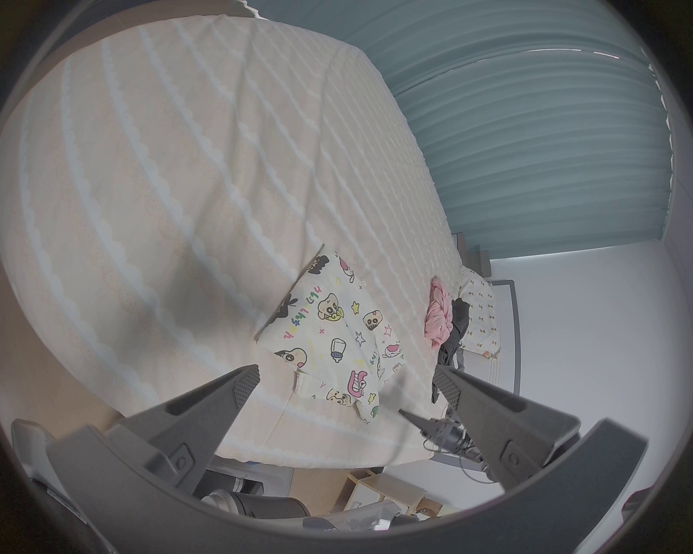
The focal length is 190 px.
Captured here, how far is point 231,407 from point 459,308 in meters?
1.038

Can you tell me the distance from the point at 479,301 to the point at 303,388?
1456 mm

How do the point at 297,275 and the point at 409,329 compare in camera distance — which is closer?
the point at 297,275

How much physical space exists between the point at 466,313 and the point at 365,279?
2.432 feet

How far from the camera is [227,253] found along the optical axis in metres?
0.199

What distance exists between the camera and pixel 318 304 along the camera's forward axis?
0.256 m

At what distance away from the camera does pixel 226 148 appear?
0.631 feet

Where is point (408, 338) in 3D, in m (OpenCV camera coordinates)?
(0.190, 0.189, 0.541)

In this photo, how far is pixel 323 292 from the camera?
0.871ft

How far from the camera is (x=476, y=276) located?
4.321ft

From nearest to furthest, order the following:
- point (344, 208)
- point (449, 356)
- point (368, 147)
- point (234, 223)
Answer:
point (234, 223) < point (344, 208) < point (368, 147) < point (449, 356)

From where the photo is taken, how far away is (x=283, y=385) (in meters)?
0.234

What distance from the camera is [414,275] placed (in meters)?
0.616

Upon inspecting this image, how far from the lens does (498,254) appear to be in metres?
1.590

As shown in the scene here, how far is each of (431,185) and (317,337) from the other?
3.696 ft

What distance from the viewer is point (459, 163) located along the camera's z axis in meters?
1.110

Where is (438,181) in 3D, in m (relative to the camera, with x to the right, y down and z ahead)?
(0.728, -0.753, 1.287)

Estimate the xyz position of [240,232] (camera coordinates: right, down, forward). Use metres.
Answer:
(-0.132, -0.057, 0.214)

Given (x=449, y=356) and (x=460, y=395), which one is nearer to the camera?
(x=460, y=395)

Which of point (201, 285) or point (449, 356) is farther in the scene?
point (449, 356)

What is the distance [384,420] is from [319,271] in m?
0.440

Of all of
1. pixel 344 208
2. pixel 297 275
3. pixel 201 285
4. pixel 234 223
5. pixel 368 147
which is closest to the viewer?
pixel 201 285

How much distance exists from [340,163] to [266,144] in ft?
0.587
